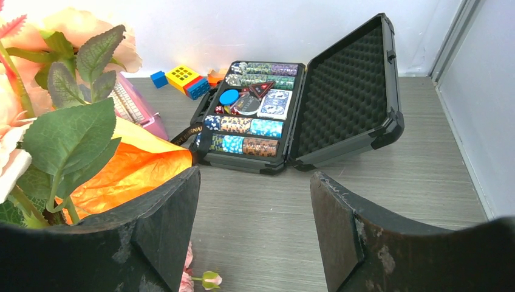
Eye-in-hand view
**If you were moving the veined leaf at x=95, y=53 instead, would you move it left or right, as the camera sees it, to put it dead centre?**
Right

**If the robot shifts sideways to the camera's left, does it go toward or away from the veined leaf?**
Toward

